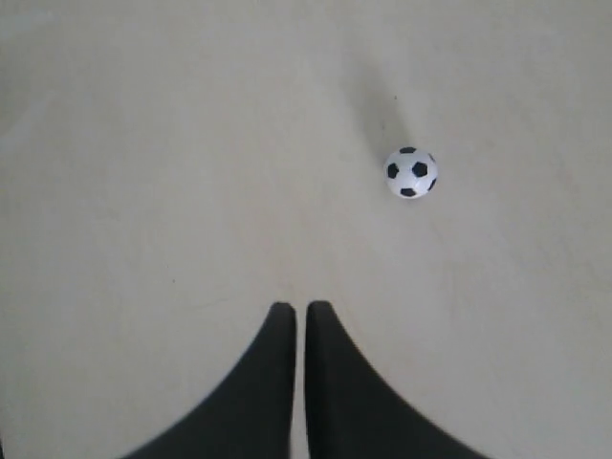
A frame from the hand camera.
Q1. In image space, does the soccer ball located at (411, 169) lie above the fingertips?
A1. yes

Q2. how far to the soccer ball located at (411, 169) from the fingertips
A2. approx 20.8cm

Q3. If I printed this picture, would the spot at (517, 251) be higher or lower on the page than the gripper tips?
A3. higher

